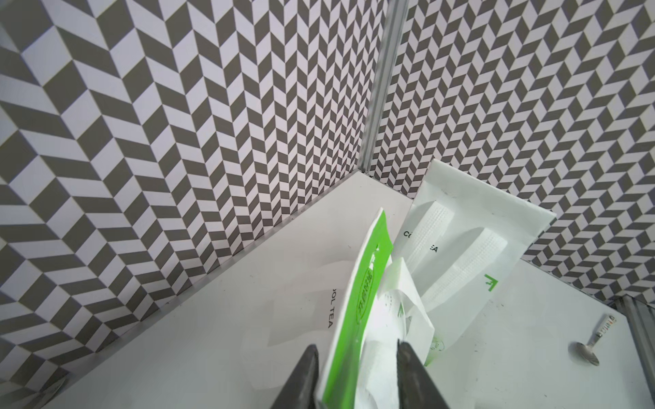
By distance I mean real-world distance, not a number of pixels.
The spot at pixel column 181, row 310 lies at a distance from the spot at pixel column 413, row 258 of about three hundred forty-two millimetres.
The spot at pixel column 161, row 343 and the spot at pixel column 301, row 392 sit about three hundred fifty-eight millimetres from each other.
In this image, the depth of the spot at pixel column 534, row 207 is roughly two hundred four millimetres.
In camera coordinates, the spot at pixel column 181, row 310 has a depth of three hundred forty millimetres.
